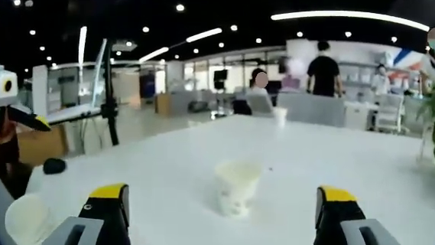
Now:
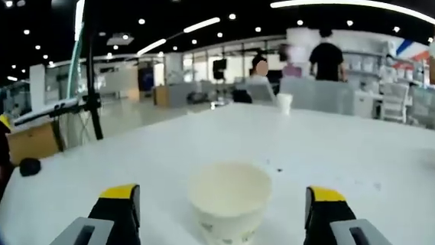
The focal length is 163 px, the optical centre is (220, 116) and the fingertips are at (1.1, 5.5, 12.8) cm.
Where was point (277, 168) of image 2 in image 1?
[276, 172]
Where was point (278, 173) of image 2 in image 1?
[277, 177]
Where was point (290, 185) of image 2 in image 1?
[288, 189]
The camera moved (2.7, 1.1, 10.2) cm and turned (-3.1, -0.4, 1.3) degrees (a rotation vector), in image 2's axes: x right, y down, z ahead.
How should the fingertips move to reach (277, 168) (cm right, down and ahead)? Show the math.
Match in image 1: (276, 172)
Lens distortion: too large to triangulate
Depth by eye ≈ 31.4 cm
Right of the camera ≈ 12.0 cm
Down from the camera ≈ 10.8 cm
From the fingertips = (right, down, depth) - fingertips = (12.0, 10.8, 31.4) - (1.1, 5.5, 12.8) = (10.9, 5.3, 18.6) cm
Between the fingers? no
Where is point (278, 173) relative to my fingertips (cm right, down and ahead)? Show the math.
Match in image 1: (277, 177)
Lens distortion: too large to triangulate
Depth by eye ≈ 29.5 cm
Right of the camera ≈ 11.5 cm
Down from the camera ≈ 11.3 cm
From the fingertips = (right, down, depth) - fingertips = (11.5, 11.3, 29.5) - (1.1, 5.5, 12.8) = (10.4, 5.8, 16.7) cm
Between the fingers? no
